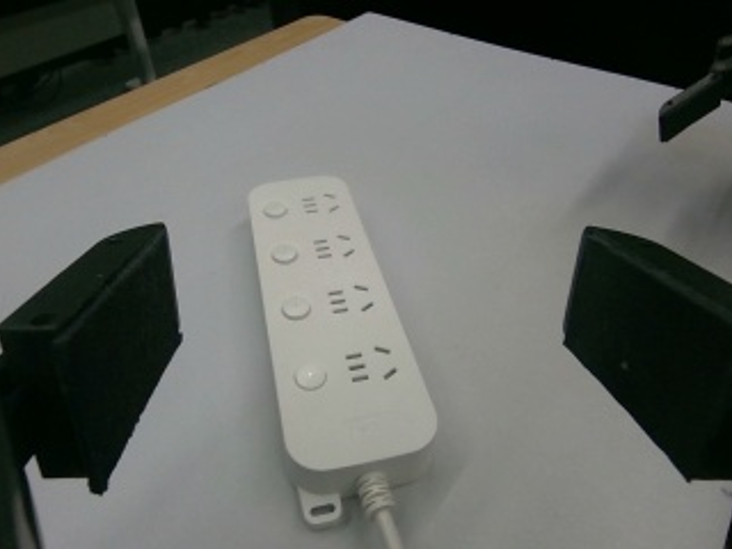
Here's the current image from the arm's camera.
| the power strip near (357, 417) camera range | 22 centimetres |
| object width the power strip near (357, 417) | 7 centimetres |
